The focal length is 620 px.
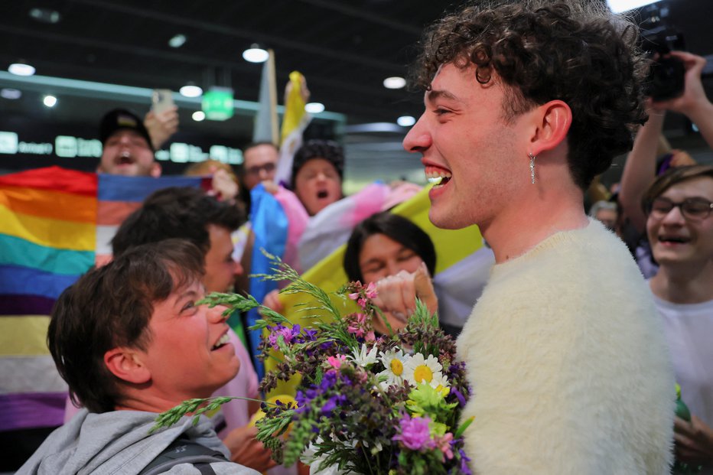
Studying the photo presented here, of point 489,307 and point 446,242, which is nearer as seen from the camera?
point 489,307

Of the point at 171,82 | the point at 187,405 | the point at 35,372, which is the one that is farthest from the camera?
the point at 171,82

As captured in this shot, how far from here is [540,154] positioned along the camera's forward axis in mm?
1130

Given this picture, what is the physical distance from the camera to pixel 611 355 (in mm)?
911

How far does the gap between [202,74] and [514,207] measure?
884 cm

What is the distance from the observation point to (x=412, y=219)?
276 centimetres

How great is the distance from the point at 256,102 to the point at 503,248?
10.5 meters

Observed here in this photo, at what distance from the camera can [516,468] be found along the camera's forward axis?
0.86 meters

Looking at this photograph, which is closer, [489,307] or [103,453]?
[489,307]

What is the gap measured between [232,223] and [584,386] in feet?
6.54

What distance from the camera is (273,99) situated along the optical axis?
4070 millimetres

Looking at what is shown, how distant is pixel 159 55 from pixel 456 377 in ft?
26.6

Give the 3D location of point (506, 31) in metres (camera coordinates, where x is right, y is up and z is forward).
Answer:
(0.27, 0.38, 1.13)

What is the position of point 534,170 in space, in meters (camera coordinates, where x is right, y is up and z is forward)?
(0.32, 0.12, 1.12)

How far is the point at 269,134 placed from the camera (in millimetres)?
4238

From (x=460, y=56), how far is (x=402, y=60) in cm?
805

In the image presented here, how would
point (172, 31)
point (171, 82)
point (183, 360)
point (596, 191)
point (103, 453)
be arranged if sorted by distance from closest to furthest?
point (103, 453) < point (183, 360) < point (596, 191) < point (172, 31) < point (171, 82)

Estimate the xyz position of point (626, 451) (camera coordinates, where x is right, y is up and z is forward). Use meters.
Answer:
(0.39, -0.31, 0.91)

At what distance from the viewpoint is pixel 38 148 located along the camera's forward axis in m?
8.05

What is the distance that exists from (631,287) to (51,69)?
30.4 ft

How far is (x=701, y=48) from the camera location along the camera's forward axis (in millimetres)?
2721

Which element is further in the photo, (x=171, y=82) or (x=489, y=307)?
(x=171, y=82)

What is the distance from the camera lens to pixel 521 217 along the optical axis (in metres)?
1.13
